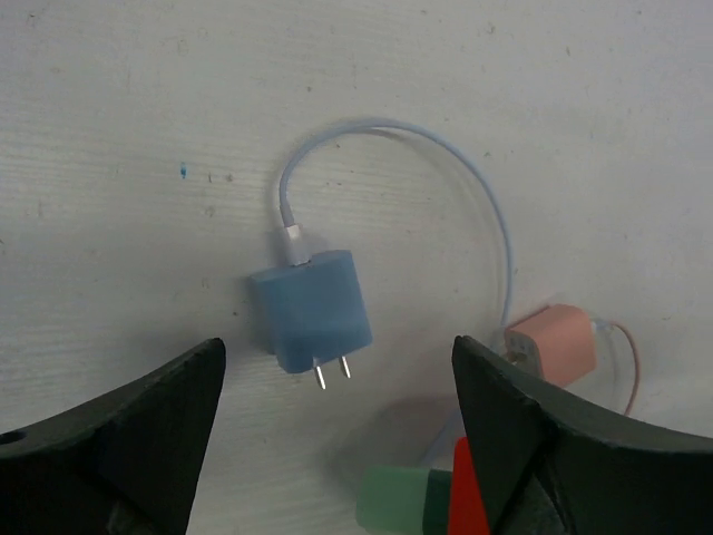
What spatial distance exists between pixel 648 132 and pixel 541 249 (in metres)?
0.125

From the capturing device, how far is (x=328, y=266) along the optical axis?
7.02 inches

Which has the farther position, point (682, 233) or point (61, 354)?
point (682, 233)

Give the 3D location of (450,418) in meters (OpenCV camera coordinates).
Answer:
(0.049, 0.084, 0.246)

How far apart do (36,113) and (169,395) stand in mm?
124

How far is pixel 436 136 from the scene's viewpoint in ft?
0.739

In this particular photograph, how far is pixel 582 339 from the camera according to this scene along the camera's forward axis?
24.8cm

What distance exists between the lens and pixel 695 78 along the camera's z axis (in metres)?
0.313

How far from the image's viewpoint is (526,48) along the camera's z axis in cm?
24.6

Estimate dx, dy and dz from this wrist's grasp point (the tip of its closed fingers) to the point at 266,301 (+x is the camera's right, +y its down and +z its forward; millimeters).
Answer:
(-31, -12, 29)

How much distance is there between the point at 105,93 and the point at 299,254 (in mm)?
98

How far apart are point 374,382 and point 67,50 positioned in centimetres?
19.1

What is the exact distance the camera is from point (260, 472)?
202mm

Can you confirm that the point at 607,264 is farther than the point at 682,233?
No

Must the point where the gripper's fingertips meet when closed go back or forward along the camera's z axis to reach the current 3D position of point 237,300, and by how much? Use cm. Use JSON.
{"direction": "forward", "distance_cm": 4.3}

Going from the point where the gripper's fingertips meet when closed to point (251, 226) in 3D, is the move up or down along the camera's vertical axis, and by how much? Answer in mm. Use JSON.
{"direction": "up", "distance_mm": 44}

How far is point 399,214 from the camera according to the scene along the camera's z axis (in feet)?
0.725

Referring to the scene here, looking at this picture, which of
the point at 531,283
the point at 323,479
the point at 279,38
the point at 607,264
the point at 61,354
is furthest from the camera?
the point at 607,264

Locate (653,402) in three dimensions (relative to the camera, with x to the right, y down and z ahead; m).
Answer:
(0.221, 0.101, 0.328)

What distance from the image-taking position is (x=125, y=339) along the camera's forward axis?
173mm

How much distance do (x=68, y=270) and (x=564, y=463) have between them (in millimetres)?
175

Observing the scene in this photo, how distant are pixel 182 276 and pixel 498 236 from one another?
0.169 m

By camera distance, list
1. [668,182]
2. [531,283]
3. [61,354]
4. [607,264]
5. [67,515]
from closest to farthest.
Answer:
[67,515] → [61,354] → [531,283] → [607,264] → [668,182]

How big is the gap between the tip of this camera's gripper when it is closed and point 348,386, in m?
0.077

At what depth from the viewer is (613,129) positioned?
282 millimetres

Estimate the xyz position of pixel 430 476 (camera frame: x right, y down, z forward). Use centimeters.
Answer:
(2.8, 8.5, 17.9)

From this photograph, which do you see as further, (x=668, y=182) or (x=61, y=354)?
(x=668, y=182)
